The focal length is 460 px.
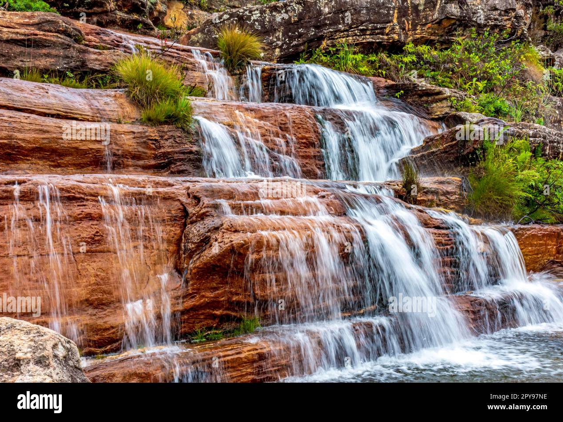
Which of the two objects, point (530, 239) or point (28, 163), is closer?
point (28, 163)

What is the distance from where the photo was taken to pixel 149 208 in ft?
14.3

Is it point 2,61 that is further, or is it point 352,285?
point 2,61

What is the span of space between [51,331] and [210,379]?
4.77 ft

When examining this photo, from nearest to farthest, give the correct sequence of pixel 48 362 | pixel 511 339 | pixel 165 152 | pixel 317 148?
1. pixel 48 362
2. pixel 511 339
3. pixel 165 152
4. pixel 317 148

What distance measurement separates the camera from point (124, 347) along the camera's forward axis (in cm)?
381

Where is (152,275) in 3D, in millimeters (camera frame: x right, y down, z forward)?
(-1173, 587, 4174)

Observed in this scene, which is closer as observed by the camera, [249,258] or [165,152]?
[249,258]

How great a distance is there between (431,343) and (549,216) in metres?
4.22

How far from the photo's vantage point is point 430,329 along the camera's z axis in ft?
15.6

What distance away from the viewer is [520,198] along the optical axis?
24.7ft

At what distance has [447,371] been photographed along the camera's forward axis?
160 inches

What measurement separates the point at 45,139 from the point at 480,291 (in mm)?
5526

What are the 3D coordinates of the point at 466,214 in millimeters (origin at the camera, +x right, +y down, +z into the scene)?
(2782, 56, 6914)

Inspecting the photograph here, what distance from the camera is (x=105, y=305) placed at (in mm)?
3883

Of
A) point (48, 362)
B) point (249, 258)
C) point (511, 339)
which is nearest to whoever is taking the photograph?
point (48, 362)

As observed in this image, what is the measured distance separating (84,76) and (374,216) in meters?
5.31

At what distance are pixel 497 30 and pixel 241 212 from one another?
11.8 meters

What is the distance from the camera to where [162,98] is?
6.75m

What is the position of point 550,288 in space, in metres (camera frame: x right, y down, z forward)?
(3.57, 1.02, 6.09)

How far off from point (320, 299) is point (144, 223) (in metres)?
1.85

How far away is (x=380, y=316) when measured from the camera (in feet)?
15.4

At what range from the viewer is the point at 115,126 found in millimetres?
5956
